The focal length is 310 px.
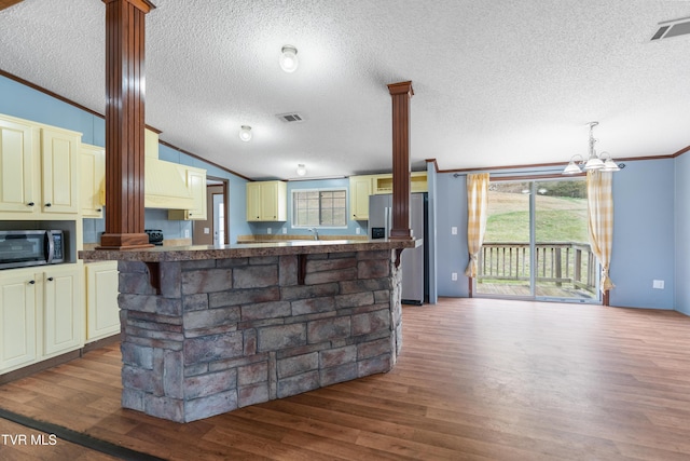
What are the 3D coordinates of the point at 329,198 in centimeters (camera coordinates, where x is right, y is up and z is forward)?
(-29, 61, 573)

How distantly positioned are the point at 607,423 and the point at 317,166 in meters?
4.45

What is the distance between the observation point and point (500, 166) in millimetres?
4785

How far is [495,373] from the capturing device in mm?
2416

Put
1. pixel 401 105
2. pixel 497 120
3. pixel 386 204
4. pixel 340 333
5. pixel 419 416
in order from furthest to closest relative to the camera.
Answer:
pixel 386 204
pixel 497 120
pixel 401 105
pixel 340 333
pixel 419 416

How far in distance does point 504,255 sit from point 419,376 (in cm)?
362

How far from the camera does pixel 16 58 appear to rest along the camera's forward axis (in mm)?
2535

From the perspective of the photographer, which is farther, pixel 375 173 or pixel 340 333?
pixel 375 173

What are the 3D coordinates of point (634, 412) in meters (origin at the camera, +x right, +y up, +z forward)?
(1.79, -1.12, 1.88)

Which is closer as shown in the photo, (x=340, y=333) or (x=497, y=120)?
(x=340, y=333)

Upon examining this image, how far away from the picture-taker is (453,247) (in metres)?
5.06

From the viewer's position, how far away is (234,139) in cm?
422

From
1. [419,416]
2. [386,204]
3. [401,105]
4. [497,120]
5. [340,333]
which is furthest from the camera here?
[386,204]

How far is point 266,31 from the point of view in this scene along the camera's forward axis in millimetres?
2193

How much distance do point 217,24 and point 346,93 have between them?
48.3 inches

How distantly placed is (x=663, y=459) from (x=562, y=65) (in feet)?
8.34

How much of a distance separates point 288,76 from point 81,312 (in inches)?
114

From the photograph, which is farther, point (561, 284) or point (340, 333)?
point (561, 284)

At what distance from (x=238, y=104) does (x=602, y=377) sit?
407 centimetres

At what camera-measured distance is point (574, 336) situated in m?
3.21

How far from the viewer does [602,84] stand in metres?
2.57

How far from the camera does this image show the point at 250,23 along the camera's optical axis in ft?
6.98

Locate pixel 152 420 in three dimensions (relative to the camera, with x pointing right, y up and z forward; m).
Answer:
(-1.15, -1.13, 1.82)
